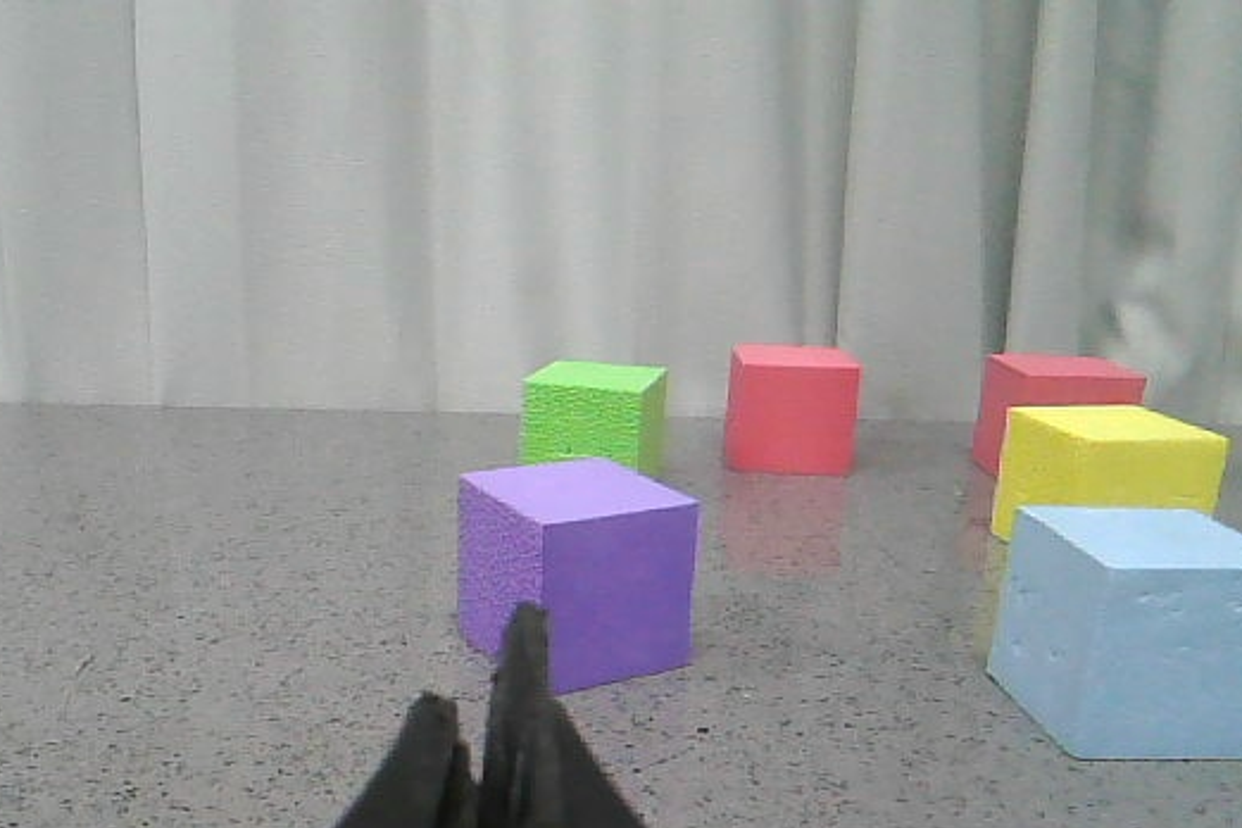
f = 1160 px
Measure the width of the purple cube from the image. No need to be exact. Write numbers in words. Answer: Eighty-one millimetres
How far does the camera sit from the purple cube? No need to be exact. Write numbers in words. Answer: Three hundred sixty-five millimetres
